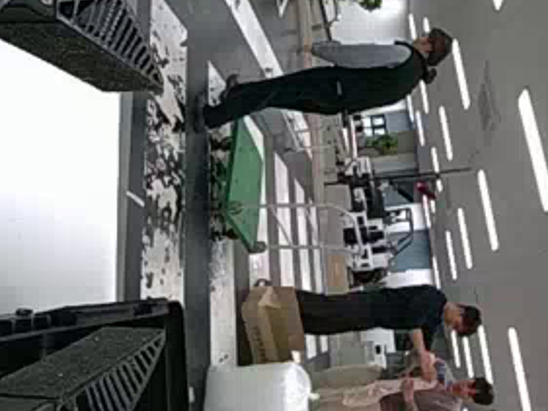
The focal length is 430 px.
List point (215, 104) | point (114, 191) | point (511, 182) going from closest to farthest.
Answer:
point (114, 191), point (215, 104), point (511, 182)

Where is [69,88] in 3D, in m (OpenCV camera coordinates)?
(-0.250, -0.144, 0.548)

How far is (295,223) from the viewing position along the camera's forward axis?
5.207 metres

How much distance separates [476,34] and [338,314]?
4.724 m

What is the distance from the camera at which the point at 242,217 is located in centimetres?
285.3

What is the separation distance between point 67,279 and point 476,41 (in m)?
6.583

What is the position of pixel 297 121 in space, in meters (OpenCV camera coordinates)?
(0.342, -1.177, 5.949)

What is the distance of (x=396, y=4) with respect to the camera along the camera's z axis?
31.050ft

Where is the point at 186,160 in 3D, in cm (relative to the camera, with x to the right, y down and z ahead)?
(-50.7, -26.4, 256.2)

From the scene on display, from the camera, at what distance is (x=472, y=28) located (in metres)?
5.891

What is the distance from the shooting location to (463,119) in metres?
7.039

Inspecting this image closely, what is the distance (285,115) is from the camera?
5433 mm

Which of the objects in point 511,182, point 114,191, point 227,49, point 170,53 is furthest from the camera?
point 511,182

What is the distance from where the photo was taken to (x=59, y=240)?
1.629ft

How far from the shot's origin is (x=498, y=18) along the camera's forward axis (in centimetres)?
484.3

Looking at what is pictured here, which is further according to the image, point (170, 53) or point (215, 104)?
point (215, 104)

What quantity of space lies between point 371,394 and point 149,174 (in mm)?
2054

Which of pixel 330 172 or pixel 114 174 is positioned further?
pixel 330 172

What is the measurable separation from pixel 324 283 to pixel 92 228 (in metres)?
6.343

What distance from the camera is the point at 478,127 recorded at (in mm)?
6180

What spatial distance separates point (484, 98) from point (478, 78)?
43.4 centimetres

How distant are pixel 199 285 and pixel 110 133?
2.011 m

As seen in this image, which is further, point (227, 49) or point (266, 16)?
point (266, 16)
